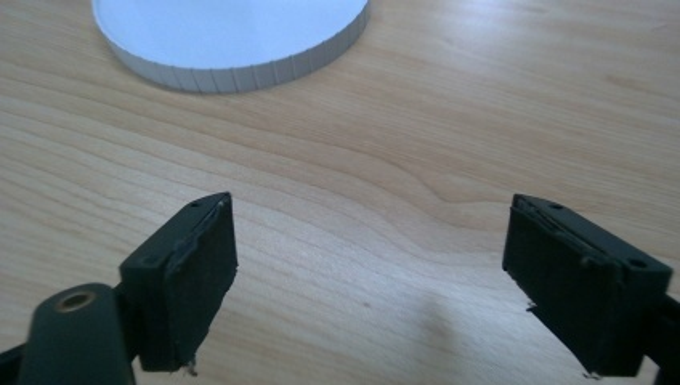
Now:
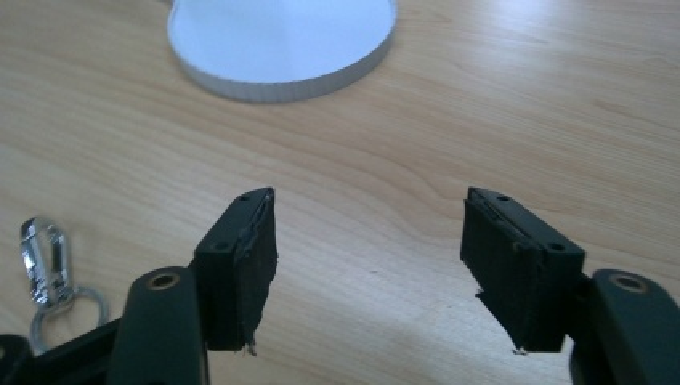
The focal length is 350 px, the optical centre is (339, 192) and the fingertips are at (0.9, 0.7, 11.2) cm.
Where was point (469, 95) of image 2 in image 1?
[463, 74]
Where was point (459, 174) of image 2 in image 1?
[461, 170]
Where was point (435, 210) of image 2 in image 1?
[435, 218]
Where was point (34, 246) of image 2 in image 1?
out of view
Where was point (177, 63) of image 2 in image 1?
[106, 48]
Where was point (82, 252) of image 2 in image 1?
out of view
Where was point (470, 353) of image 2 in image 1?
out of view
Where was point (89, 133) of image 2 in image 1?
out of view
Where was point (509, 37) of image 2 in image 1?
[501, 6]
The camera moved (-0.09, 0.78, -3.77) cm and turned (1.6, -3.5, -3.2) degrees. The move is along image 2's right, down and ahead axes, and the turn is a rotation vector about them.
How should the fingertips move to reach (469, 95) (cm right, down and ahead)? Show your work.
In image 1: (463, 74)
Lens distortion: small
With the camera's turn undone = (463, 74) rotated by (-1.6, 3.5, 3.2) degrees = (493, 90)
Parallax in x = 493 - 469 = 24 px
Pixels from centre = 493 - 339 = 154 px
Depth = (focal length * move right - pixels from centre * move ahead) / parallax = (350 * (-0.09) - 154 * (-3.77)) / 24 = (-31.5 - (-580.58)) / 24 = 549.08 / 24 = 22.9 cm
Right of the camera = (x - centre x) * depth / focal length = (469 - 339) * 22.9 / 350 = 8.5 cm
Down from the camera = (y - centre y) * depth / focal length = (95 - 192) * 22.9 / 350 = -6.3 cm
Offset = (right, down, depth) - fingertips = (8.5, -6.3, 22.9) - (0.9, 0.7, 11.2) = (7.6, -7.0, 11.7) cm
Would closing now pinch that exact spot? no
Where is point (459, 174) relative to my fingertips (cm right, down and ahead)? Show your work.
In image 1: (461, 170)
Lens distortion: small
With the camera's turn undone = (461, 170) rotated by (-1.6, 3.5, 3.2) degrees = (486, 187)
Parallax in x = 486 - 459 = 27 px
Pixels from centre = 486 - 339 = 147 px
Depth = (focal length * move right - pixels from centre * move ahead) / parallax = (350 * (-0.09) - 147 * (-3.77)) / 27 = (-31.5 - (-554.19)) / 27 = 522.69 / 27 = 19.4 cm
Right of the camera = (x - centre x) * depth / focal length = (459 - 339) * 19.4 / 350 = 6.7 cm
Down from the camera = (y - centre y) * depth / focal length = (174 - 192) * 19.4 / 350 = -1.0 cm
Offset = (right, down, depth) - fingertips = (6.7, -1.0, 19.4) - (0.9, 0.7, 11.2) = (5.8, -1.7, 8.2) cm
Would closing now pinch that exact spot? no
